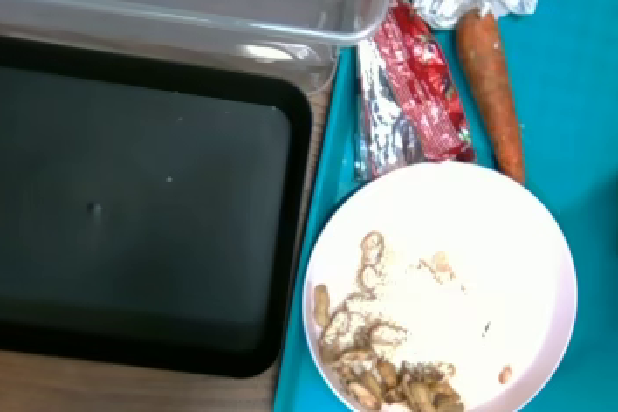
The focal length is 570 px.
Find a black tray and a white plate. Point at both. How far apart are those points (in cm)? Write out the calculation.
Black tray: pixel (91, 194), depth ~ 37.7 cm
White plate: pixel (508, 290), depth ~ 39.4 cm
Difference in the image plane ~ 29.2 cm
Depth difference = 39.4 - 37.7 = 1.7 cm
Straight-line distance = sqrt(difference in the image plane**2 + depth difference**2) = sqrt(29.2**2 + 1.7**2) = 29.2 cm
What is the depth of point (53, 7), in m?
0.285
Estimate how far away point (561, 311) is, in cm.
38.8
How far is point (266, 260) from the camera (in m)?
0.388
